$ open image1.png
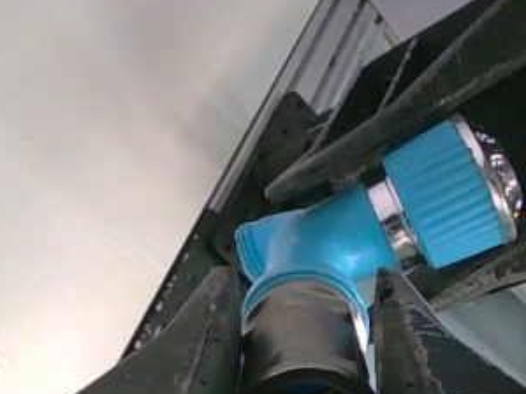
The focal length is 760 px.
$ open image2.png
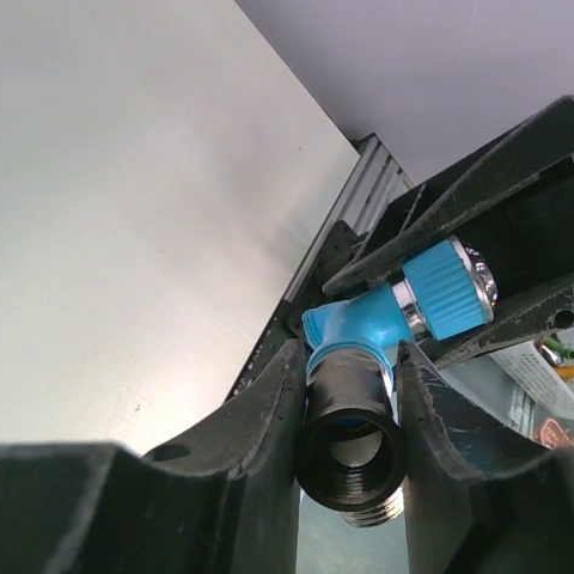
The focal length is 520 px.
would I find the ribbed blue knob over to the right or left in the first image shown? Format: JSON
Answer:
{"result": "right"}
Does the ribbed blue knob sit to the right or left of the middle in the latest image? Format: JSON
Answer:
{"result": "right"}
